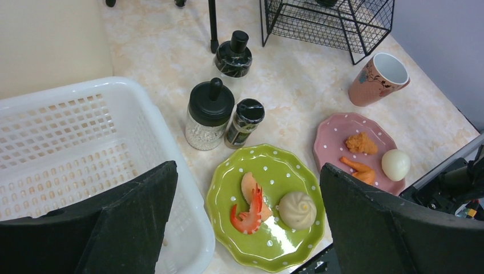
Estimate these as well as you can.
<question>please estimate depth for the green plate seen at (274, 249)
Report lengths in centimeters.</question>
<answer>Approximately 37 centimeters.</answer>
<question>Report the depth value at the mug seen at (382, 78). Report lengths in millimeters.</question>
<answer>Somewhere near 468 millimeters.</answer>
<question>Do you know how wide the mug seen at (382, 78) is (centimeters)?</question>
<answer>Around 8 centimeters across.</answer>
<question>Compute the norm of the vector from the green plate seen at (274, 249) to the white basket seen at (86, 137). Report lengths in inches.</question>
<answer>Around 13 inches.</answer>
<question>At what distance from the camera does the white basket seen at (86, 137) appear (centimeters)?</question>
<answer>About 35 centimeters.</answer>
